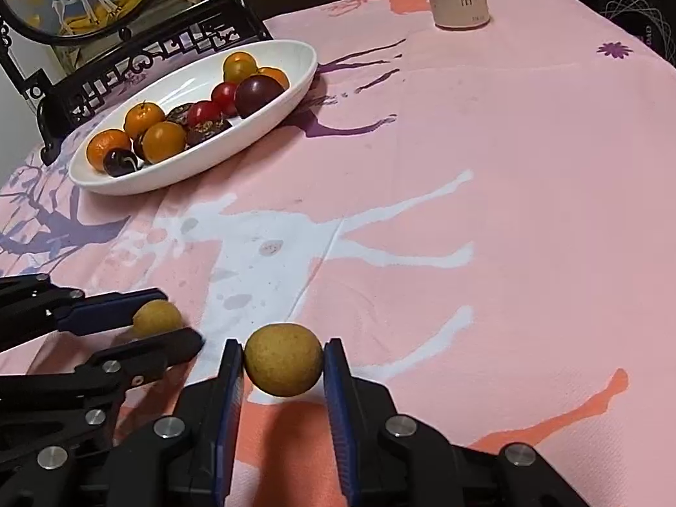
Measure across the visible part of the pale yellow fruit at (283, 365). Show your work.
True size ≈ 2.3 cm
Opposite edges: (283, 323), (283, 396)
Apparent size = 396 - 323 = 73 px
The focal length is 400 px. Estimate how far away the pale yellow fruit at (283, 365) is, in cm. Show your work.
Depth = focal length × true size / apparent size = 400 × 2.3 / 73 = 12.6 cm
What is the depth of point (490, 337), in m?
0.135
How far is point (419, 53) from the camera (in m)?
0.320
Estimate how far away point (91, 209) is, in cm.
33.3
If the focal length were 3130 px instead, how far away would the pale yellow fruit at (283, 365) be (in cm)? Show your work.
Depth = focal length × true size / apparent size = 3130 × 2.3 / 73 = 98.6 cm
